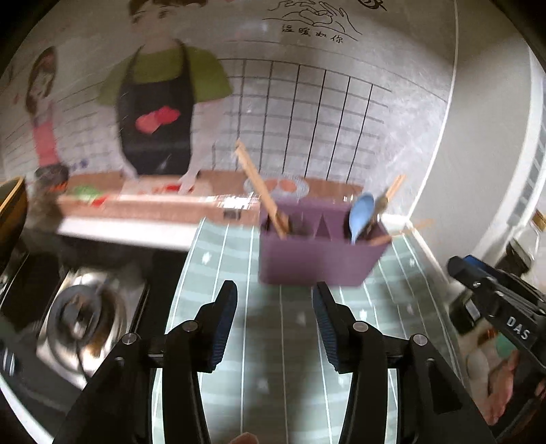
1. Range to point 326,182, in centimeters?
around 37.0 centimeters
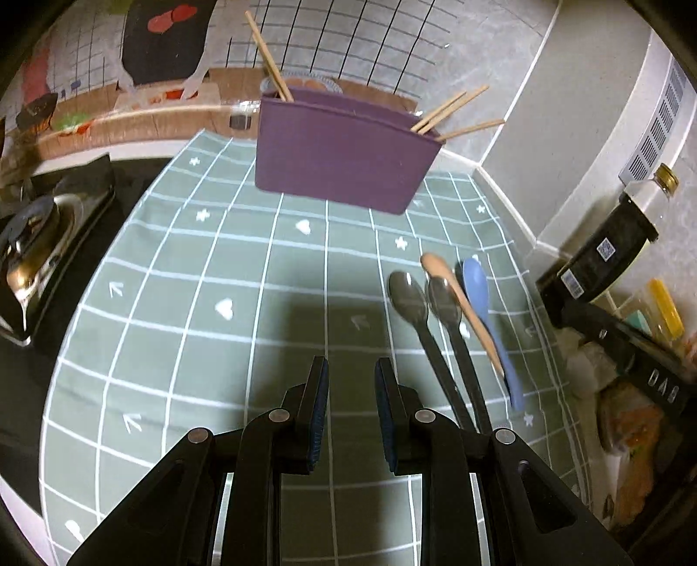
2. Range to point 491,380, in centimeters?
around 19.8 centimeters
